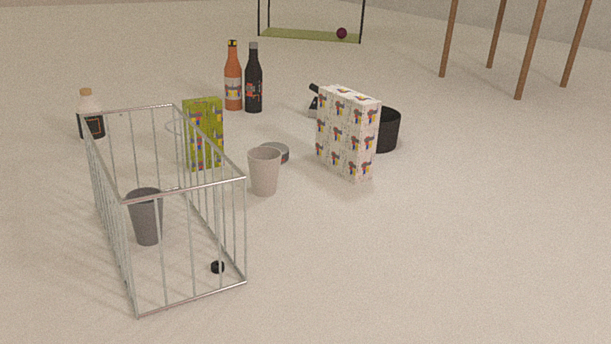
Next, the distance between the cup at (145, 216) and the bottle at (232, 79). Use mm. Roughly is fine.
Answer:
800 millimetres.
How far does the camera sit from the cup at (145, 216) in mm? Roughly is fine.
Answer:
852 millimetres.
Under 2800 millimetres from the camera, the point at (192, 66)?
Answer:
Yes.
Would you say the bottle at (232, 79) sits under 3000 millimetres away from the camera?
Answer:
Yes.
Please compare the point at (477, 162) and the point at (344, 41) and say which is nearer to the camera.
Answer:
The point at (477, 162).
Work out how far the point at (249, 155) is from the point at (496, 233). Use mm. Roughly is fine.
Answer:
565 millimetres.
